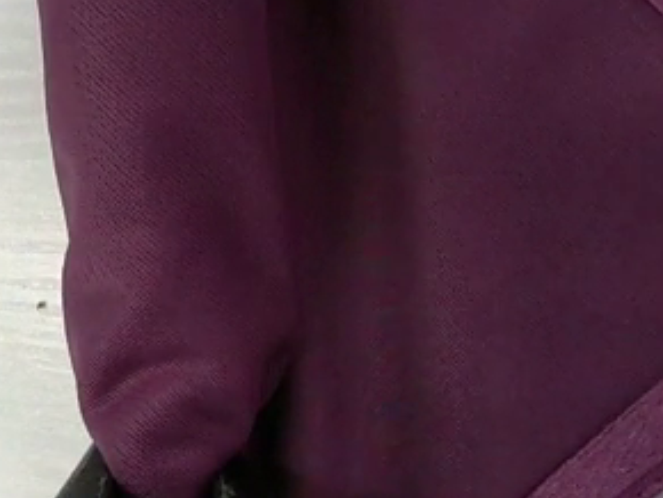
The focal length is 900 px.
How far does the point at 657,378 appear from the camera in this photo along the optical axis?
13.0 cm

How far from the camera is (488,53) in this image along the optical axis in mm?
132

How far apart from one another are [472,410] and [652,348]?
2.6cm

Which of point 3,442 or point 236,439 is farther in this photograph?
point 3,442

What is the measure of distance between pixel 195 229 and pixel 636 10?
0.064 meters

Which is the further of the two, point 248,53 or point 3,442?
point 3,442

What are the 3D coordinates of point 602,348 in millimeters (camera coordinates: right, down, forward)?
(37, 14, 131)

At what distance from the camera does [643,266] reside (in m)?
0.130

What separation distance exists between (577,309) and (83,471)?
75 mm

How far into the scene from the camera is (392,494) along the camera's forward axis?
0.141 m

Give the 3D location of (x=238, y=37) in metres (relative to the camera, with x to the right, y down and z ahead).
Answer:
(-0.013, -0.028, 0.124)

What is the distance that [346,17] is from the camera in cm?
13.7

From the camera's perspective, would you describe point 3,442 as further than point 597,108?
Yes

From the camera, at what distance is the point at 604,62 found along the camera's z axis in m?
0.129

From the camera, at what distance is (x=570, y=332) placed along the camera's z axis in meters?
0.132

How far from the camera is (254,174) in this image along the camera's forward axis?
4.95 inches

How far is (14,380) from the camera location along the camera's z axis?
158 mm

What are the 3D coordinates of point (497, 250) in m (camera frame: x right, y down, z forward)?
(0.023, 0.001, 0.134)

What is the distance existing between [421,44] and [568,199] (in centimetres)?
3.0

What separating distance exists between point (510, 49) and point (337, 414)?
59 mm

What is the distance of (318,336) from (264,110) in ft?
0.120
